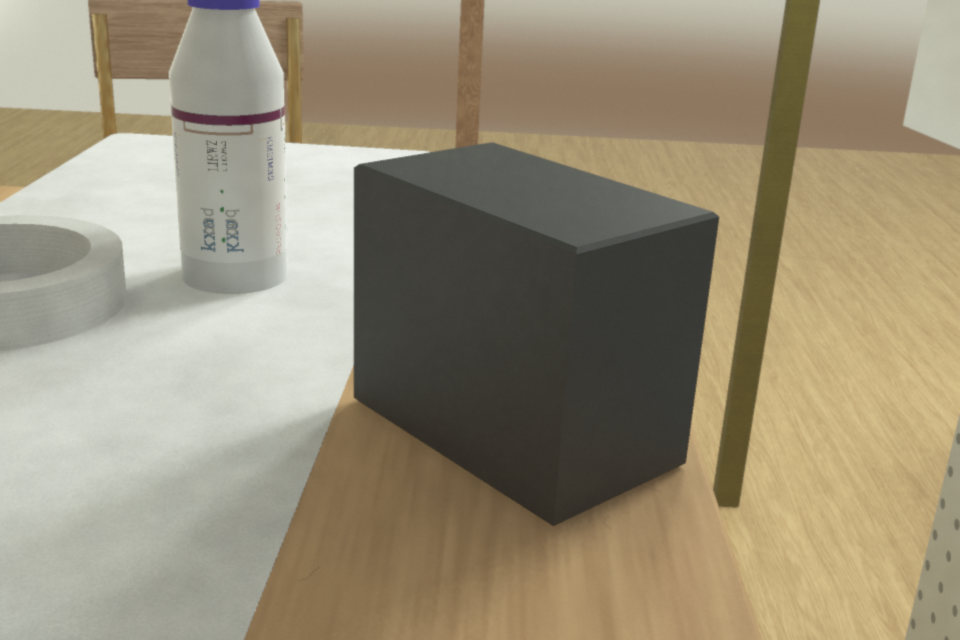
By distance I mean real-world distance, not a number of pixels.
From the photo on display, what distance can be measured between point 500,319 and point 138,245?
0.285 m

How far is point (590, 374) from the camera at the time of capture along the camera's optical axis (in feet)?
1.045

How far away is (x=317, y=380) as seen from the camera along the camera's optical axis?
16.40 inches

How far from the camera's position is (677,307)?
0.337m

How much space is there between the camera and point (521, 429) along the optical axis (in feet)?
1.089

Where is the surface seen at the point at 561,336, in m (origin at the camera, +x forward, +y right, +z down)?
(0.309, 0.023, 0.005)

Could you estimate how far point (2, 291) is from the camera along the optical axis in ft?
1.382

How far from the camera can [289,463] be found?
0.359m

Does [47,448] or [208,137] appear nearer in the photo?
[47,448]

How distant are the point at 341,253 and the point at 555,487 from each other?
25.7 cm

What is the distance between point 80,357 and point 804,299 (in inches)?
117.01

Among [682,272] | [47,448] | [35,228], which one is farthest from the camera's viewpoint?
[35,228]

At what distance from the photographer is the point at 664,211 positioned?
1.093ft

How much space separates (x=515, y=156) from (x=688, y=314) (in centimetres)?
9.0

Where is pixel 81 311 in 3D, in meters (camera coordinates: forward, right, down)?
(0.444, -0.162, -0.003)

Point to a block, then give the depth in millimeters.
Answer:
(530, 320), 318 millimeters

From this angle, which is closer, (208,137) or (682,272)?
(682,272)

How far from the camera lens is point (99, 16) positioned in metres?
2.161
